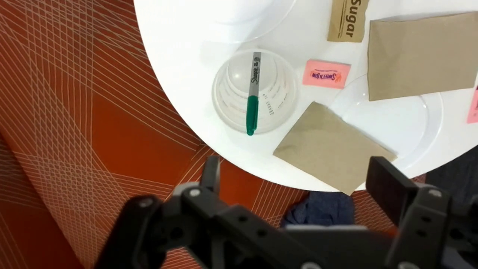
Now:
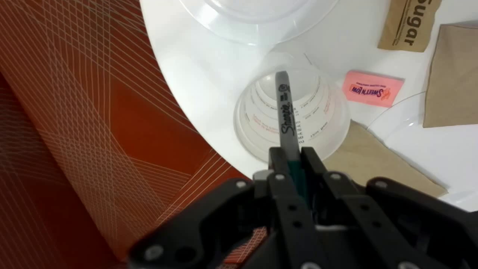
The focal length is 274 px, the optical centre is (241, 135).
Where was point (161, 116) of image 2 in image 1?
[143, 128]
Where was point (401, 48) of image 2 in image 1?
[345, 40]
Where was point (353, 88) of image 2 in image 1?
[313, 74]
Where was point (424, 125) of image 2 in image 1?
[369, 99]
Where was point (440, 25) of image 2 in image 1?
[370, 21]
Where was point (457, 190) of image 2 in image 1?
[404, 155]
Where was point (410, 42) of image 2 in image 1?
[351, 35]
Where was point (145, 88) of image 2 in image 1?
[127, 102]
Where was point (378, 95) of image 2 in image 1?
[332, 78]
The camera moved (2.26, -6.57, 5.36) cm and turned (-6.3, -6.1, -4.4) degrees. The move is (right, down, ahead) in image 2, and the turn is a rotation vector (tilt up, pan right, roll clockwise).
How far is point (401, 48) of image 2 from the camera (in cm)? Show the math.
Same point in image 1: (345, 40)
Lens distortion: small
With the camera's turn undone = (345, 40) rotated by (6.3, 6.1, 4.4) degrees = (395, 9)
Disparity in y = 9 - 48 = -39 px
Pixels from centre = 9 - 135 = -126 px
Depth = (focal length * move down - pixels from centre * move ahead) / disparity = (274 * (-6.57) - (-126) * 5.36) / (-39) = (-1800.18 - (-675.36)) / (-39) = -1124.82 / (-39) = 28.8 cm
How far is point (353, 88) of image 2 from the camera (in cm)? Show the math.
Same point in image 1: (313, 74)
Lens distortion: small
With the camera's turn undone = (313, 74) rotated by (6.3, 6.1, 4.4) degrees = (354, 46)
Disparity in y = 46 - 88 = -42 px
Pixels from centre = 46 - 135 = -89 px
Depth = (focal length * move down - pixels from centre * move ahead) / disparity = (274 * (-6.57) - (-89) * 5.36) / (-42) = (-1800.18 - (-477.04)) / (-42) = -1323.14 / (-42) = 31.5 cm
